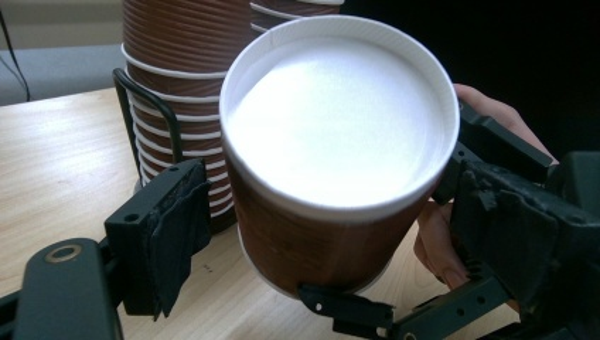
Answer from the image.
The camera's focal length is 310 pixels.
Q: What's the distance to point (x=87, y=33) from the camera position? Give it in cm. Just the number.
A: 134.4
Q: What's the distance to point (x=245, y=268) from the camera position? Give it in cm. Just the number.
A: 25.2
Q: What's the distance to point (x=65, y=172) from the camera position? Give it in cm. Just the number.
A: 29.9
Q: What's the distance to point (x=517, y=160) from the camera position? Give it in cm. Just the number.
A: 14.7
Q: What's the distance to point (x=401, y=204) from the camera position? Give it in cm. Just the number.
A: 8.7
Q: What's the distance to point (x=317, y=114) from the camera position? Give it in cm. Just the number.
A: 10.3
Q: Tell me the distance from the viewpoint to point (x=302, y=322). Give it in cm. Just the number.
A: 22.4
